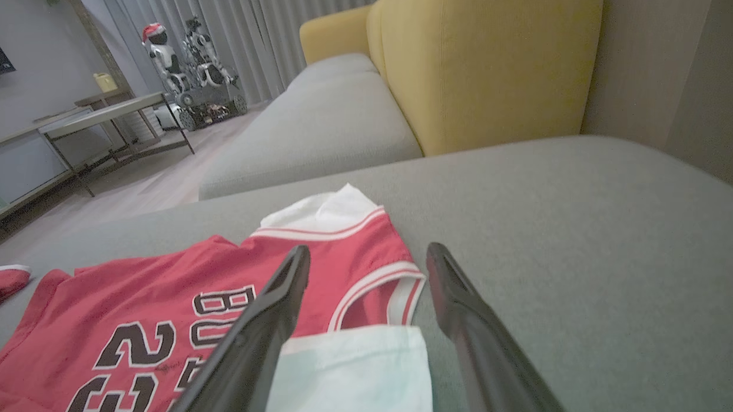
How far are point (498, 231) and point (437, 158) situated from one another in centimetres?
21.5

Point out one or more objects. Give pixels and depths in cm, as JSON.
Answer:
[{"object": "garment", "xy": [162, 278], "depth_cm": 30.0}]

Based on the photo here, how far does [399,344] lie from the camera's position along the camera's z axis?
182 mm

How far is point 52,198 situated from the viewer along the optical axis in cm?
210.9

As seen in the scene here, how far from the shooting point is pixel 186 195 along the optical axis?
1.573 m

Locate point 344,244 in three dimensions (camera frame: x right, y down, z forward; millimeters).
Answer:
(-23, 39, 286)

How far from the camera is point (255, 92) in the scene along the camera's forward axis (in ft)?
12.055

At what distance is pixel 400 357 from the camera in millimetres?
176

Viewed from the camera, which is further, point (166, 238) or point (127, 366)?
point (166, 238)

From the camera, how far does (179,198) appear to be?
5.075 ft

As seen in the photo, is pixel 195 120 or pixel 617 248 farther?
pixel 195 120

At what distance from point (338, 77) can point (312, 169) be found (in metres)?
0.963

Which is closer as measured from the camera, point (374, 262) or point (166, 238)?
point (374, 262)

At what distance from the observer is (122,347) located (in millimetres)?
241

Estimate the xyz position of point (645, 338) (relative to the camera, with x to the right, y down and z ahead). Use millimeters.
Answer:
(181, 86, 175)

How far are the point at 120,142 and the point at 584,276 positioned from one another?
11.198 ft

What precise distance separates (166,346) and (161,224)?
27.7 cm

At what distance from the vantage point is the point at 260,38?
134.53 inches
